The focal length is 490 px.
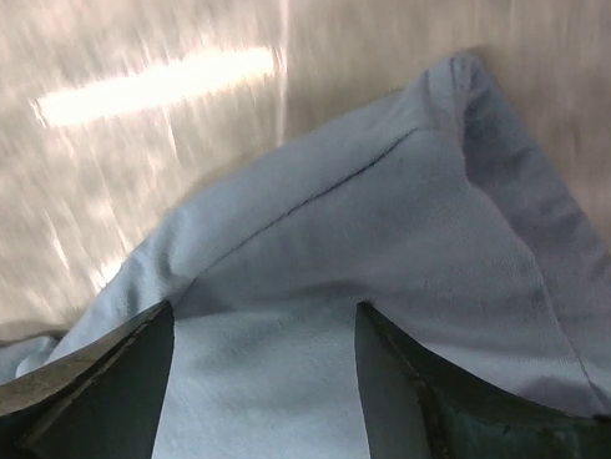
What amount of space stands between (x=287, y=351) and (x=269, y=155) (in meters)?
0.061

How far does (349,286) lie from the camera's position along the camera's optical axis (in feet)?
0.463

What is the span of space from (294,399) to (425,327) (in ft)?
0.163

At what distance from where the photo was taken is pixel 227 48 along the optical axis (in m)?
0.129

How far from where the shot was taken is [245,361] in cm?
15.5

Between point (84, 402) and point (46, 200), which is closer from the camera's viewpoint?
point (84, 402)

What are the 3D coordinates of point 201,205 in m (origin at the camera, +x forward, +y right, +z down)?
(0.140, -0.030, -0.007)

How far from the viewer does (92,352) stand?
99 mm

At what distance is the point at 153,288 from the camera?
14.9 centimetres

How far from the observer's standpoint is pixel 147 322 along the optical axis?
0.120 meters

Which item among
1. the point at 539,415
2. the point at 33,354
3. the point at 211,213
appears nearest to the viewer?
the point at 539,415

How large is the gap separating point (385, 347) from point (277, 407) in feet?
0.226

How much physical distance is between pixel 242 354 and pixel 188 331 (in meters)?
0.019

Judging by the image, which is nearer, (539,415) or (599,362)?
(539,415)

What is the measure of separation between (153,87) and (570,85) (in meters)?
0.106

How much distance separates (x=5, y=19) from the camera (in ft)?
0.439

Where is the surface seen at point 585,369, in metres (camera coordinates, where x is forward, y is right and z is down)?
(0.140, 0.079, 0.040)

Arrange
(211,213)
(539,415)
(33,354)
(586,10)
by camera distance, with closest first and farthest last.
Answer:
(539,415), (586,10), (211,213), (33,354)

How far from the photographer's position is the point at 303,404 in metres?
0.158

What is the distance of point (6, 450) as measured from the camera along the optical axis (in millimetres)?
57

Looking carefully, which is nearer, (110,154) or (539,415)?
(539,415)

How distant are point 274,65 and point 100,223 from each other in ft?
0.245

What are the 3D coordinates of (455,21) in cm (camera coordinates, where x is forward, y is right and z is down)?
(11.9, 3.5, -4.9)
